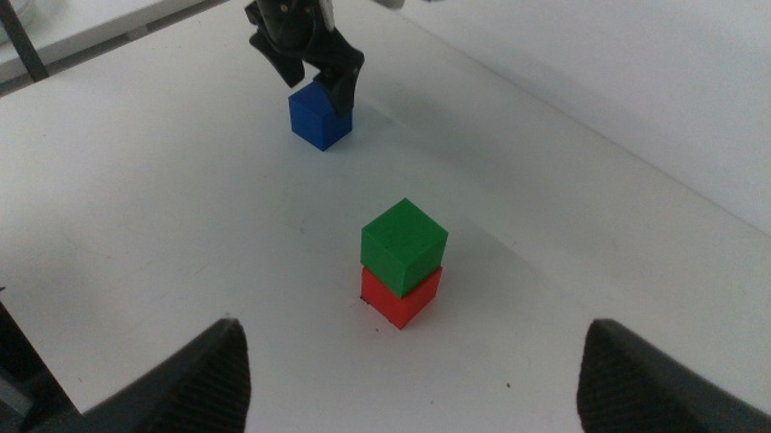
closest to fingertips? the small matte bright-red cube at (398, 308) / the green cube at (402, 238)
the green cube

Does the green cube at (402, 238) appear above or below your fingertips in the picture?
above

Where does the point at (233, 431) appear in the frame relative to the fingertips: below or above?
below

